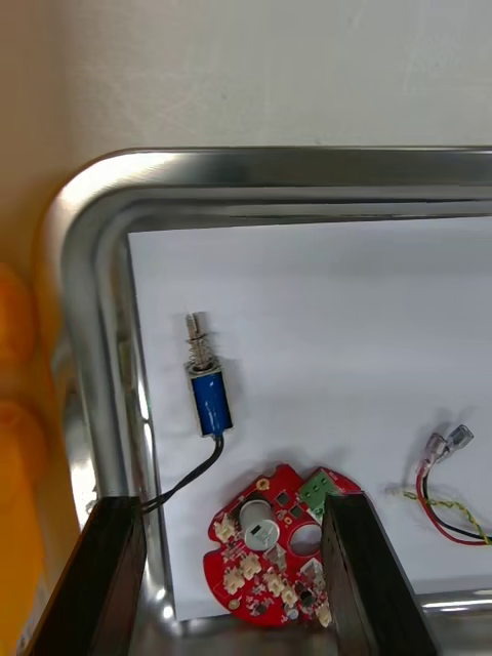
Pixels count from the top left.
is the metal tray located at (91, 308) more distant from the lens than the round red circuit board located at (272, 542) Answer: no
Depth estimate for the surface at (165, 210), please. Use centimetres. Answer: Maybe 15.0 cm.
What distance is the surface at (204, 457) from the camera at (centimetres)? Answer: Around 19.0 cm.
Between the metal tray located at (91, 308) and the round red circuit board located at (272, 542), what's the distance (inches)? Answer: Straight line: 5.0 in.
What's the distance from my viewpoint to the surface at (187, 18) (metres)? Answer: Approximately 0.137 m.
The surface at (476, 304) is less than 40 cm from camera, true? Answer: yes
